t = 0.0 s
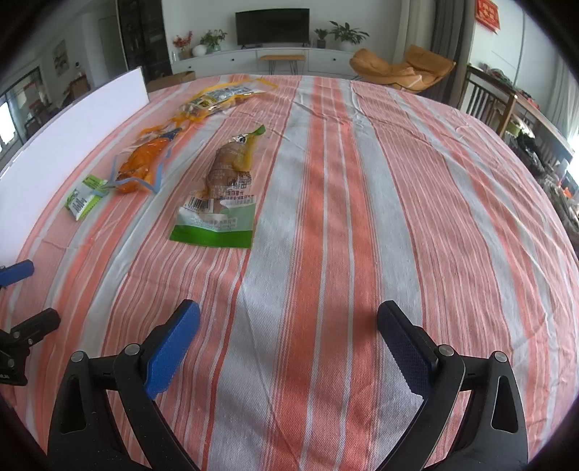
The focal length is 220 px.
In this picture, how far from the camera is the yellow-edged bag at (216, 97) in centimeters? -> 24.4
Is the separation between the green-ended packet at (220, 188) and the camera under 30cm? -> Yes.
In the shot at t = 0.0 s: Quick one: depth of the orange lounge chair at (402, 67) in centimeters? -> 110.6
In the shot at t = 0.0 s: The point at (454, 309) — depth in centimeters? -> 10.0
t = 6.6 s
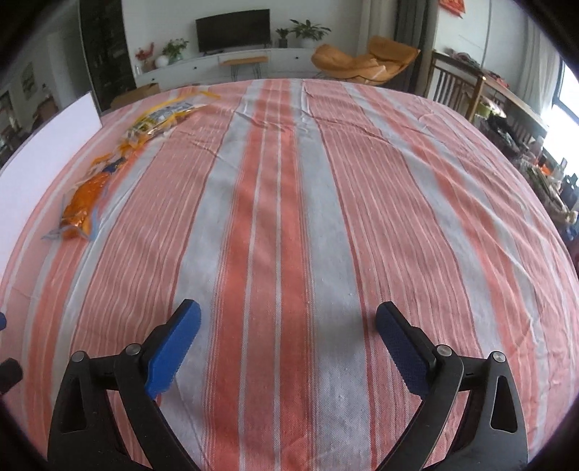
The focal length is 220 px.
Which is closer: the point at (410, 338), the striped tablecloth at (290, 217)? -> point at (410, 338)
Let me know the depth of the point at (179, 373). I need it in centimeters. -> 8.5
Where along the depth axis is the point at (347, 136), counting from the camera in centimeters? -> 20.8
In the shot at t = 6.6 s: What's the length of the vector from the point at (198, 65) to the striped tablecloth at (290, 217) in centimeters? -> 297.3
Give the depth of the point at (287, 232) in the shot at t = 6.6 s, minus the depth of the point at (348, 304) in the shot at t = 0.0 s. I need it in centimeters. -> 2.7
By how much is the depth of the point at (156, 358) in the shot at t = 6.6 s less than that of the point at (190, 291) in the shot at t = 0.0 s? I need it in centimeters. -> 5.0
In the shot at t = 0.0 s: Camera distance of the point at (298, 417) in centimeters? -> 7.4
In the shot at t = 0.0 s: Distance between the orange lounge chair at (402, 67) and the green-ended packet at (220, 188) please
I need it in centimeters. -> 180.1
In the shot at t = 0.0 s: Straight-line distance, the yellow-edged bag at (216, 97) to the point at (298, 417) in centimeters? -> 33.1
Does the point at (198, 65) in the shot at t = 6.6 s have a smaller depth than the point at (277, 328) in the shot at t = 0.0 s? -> No.
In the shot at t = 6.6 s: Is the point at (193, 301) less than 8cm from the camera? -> No.
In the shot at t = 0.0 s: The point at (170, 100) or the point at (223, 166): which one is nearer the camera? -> point at (223, 166)
